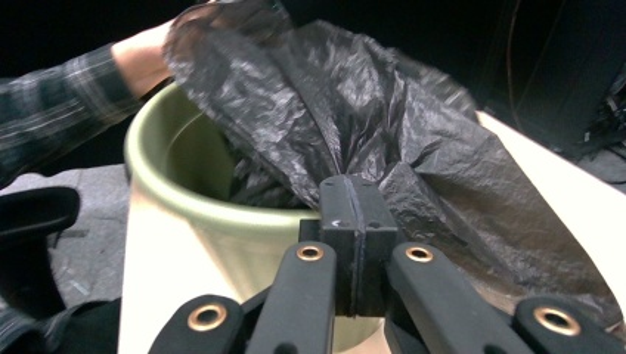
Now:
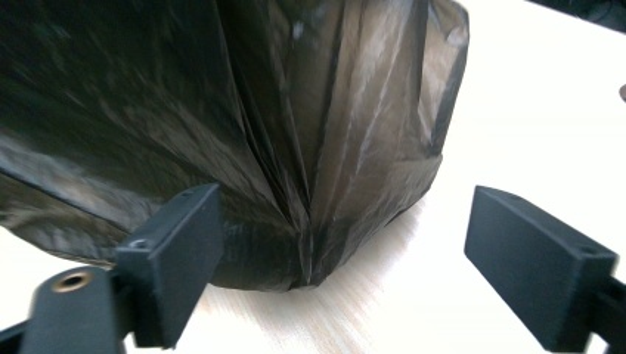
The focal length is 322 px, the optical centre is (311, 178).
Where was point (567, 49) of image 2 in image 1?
[603, 221]
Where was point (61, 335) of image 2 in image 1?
on the gripper
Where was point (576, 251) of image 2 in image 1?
on the gripper
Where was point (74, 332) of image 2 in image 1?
on the gripper
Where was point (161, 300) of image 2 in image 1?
on the gripper
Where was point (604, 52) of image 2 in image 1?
out of view
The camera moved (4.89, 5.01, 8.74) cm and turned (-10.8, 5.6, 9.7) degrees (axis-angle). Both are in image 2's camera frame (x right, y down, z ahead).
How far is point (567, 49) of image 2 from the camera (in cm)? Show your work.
Match in image 1: (603, 221)
Lens distortion: small
Without the rotation = (603, 221) rotated by (10.8, -5.6, -9.7) degrees = (550, 116)
Shift in y = 116 - 49 = 67 px
Pixels from centre = 116 - 178 = -62 px
Depth = (focal length * move down - pixels from centre * move ahead) / shift = (322 * 5.01 - (-62) * 8.74) / 67 = (1613.22 - (-541.88)) / 67 = 2155.1 / 67 = 32.2 cm
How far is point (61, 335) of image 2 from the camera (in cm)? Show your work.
Match in image 1: it moves with the camera, so can't triangulate
Depth: about 4.6 cm
